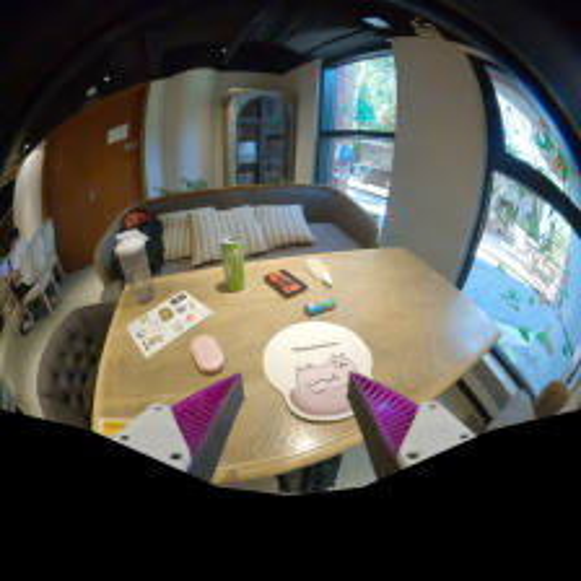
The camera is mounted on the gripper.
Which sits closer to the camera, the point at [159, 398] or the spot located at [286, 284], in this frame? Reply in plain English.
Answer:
The point at [159, 398].
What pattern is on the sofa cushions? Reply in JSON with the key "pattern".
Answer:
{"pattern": "stripes"}
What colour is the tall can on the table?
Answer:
The can is green.
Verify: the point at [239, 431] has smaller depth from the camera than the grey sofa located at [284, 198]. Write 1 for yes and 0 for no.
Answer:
1
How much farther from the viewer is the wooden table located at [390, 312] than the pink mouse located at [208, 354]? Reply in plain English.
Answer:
The wooden table located at [390, 312] sits 15.3cm further back.
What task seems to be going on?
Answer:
A two-jawed gripper seems to be about to handle the small items on a wooden table.
